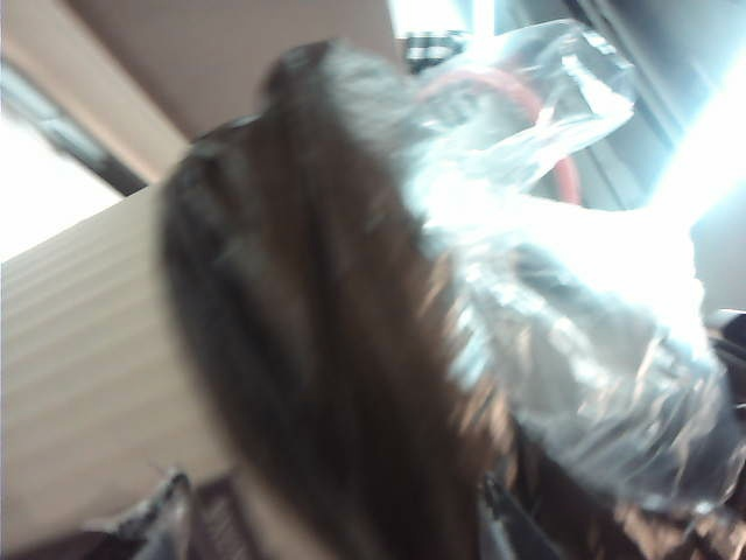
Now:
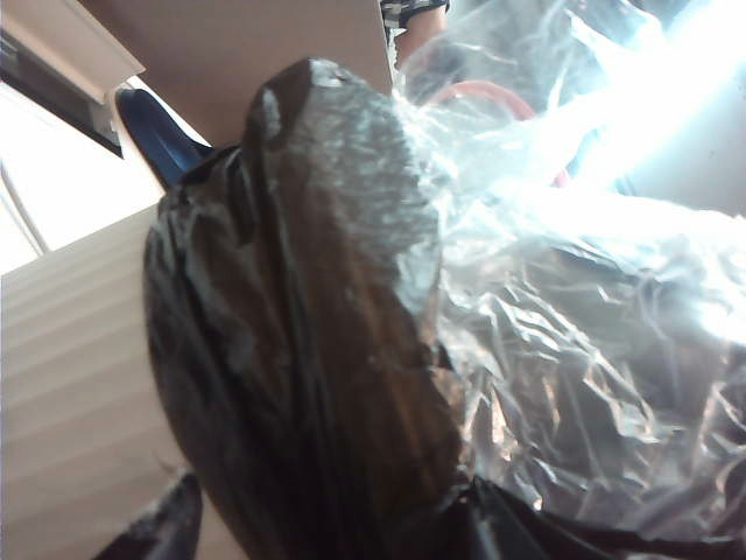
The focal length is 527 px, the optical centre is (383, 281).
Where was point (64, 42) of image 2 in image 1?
[142, 146]
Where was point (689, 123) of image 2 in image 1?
[723, 204]
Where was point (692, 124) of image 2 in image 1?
[727, 205]
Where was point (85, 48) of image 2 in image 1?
[159, 151]
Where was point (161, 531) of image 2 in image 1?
on the gripper
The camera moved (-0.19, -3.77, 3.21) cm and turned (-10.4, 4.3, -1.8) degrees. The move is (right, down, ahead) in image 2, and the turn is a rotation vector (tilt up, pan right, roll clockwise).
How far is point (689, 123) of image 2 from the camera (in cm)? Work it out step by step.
In image 1: (723, 204)
Lens distortion: small
Corrected for the turn = (723, 204) rotated by (10.4, -4.3, 1.8) degrees = (686, 119)
Disparity in y = 119 - 123 = -4 px, too small to triangulate
Depth by eye ≈ 309.5 cm
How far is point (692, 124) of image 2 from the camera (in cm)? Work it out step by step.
In image 1: (727, 205)
Lens distortion: small
Corrected for the turn = (727, 205) rotated by (10.4, -4.3, 1.8) degrees = (689, 120)
Disparity in y = 120 - 124 = -4 px, too small to triangulate
Depth by eye ≈ 305.9 cm
